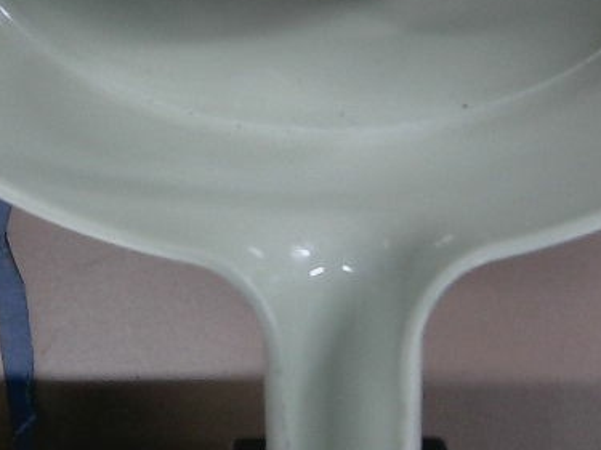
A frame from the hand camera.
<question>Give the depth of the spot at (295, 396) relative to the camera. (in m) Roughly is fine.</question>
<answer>Maybe 0.15m.</answer>
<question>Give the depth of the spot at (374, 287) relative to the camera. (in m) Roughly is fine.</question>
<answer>Maybe 0.15m.</answer>
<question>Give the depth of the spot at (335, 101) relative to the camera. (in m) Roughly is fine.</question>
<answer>Maybe 0.19m.</answer>
